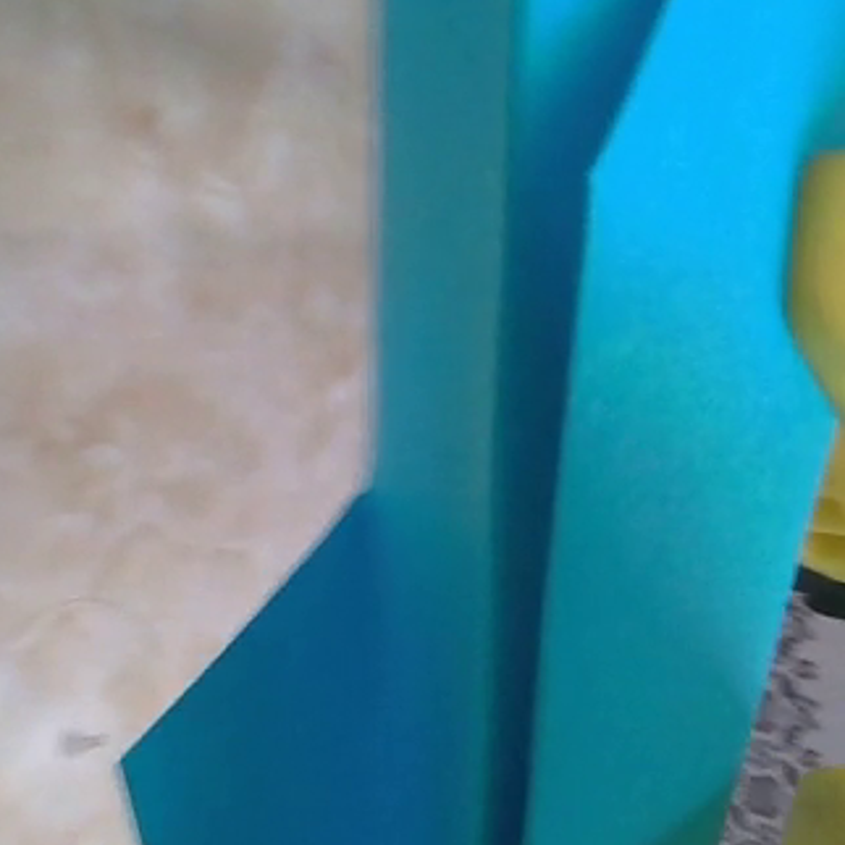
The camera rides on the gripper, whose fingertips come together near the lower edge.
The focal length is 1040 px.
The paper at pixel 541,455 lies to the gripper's right.
